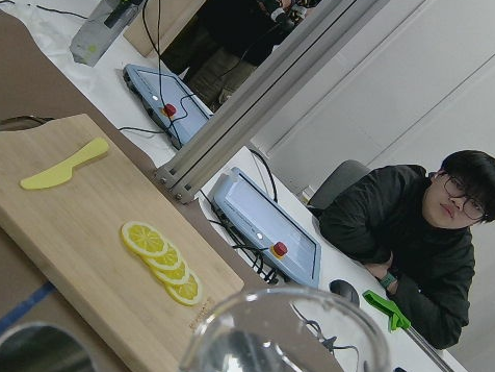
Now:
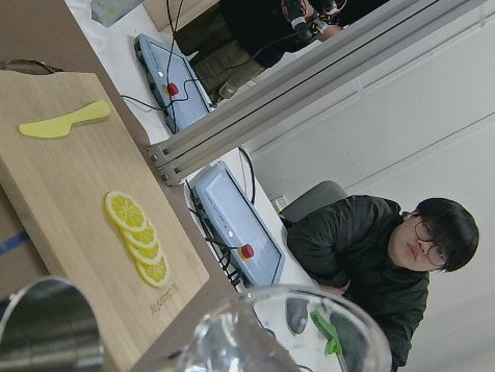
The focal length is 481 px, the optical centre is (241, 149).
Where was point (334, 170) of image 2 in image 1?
[351, 149]
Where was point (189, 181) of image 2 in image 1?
[207, 194]
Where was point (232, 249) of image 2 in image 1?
[264, 250]
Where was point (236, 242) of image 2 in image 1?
[267, 242]
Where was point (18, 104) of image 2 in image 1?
[15, 161]
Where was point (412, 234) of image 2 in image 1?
[443, 194]
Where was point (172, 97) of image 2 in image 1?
[171, 117]
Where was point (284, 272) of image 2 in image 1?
[322, 261]
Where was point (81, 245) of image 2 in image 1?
[107, 282]
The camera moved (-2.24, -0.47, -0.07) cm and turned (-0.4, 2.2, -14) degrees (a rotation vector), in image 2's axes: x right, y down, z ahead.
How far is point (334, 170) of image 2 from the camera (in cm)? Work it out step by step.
Same point in image 1: (351, 149)
Lens distortion: small
Without the rotation = (351, 149) rotated by (0.4, -2.2, 14) degrees = (329, 170)
Disparity in x = 329 − 334 = -5 px, too small to triangulate
Depth ≈ 262.6 cm
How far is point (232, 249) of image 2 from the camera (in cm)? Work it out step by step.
Same point in image 1: (264, 250)
Lens distortion: small
Without the rotation = (264, 250) rotated by (0.4, -2.2, 14) degrees = (221, 247)
Disparity in x = 221 − 232 = -11 px
Pixels from centre = 221 − 241 = -20 px
Depth = (focal length × move right − pixels from centre × move ahead) / disparity = (481 × (-2.24) − (-20) × (-0.07)) / (-11) = (-1077.44 − 1.4) / (-11) = -1078.84 / (-11) = 98.1 cm
